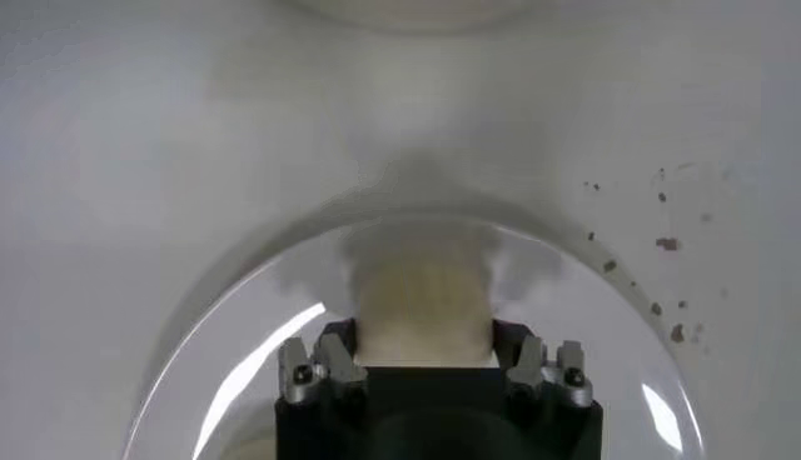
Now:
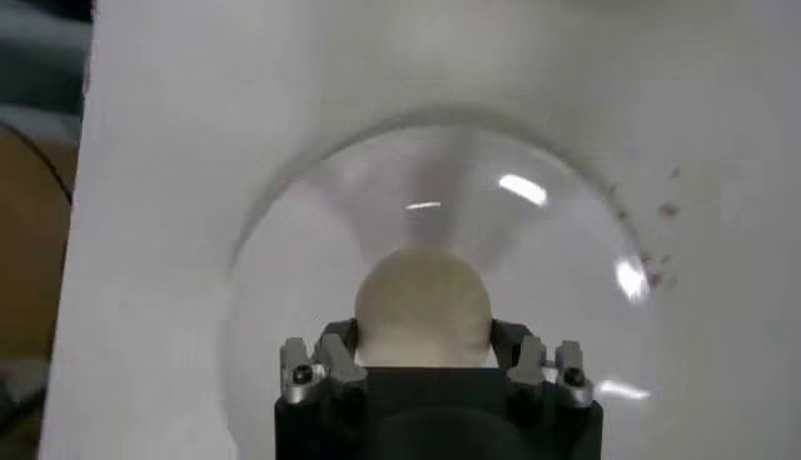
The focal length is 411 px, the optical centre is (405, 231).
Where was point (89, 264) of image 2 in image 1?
out of view
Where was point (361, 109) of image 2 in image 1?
[257, 215]
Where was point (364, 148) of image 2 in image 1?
[265, 267]
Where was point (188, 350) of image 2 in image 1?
out of view
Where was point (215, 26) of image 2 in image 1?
[53, 171]
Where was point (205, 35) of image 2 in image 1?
[43, 185]
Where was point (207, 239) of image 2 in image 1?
[104, 439]
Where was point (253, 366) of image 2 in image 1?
out of view
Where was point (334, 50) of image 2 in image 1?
[205, 155]
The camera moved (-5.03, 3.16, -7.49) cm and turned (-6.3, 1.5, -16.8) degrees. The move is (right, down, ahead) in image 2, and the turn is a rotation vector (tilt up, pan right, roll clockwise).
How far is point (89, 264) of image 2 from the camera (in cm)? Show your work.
Same point in image 1: out of view, so can't triangulate
Depth: about 30.3 cm
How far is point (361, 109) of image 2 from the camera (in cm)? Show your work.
Same point in image 1: (257, 215)
Lens distortion: small
Corrected for the turn = (257, 215) rotated by (6.3, -1.5, 16.8) degrees = (260, 125)
Disparity in x = 260 - 361 = -101 px
Pixels from centre = 260 - 405 = -145 px
Depth = (focal length * move right - pixels from centre * move ahead) / disparity = (411 * (-5.03) - (-145) * (-7.49)) / (-101) = (-2067.33 - 1086.05) / (-101) = -3153.38 / (-101) = 31.2 cm
